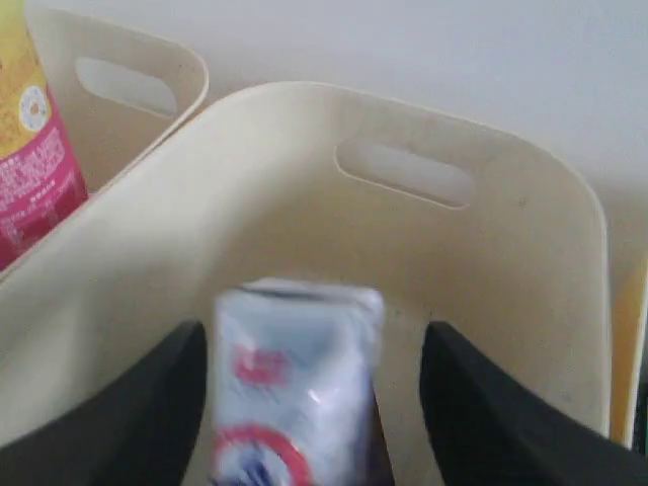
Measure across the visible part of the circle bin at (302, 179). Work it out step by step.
Real size ≈ 18.9 cm
Edges: (36, 250), (607, 310)
Apparent size = √((607 - 36)² + (310 - 250)²) = 574 px
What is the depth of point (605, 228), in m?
0.188
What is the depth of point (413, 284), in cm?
30.8
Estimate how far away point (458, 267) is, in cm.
27.5
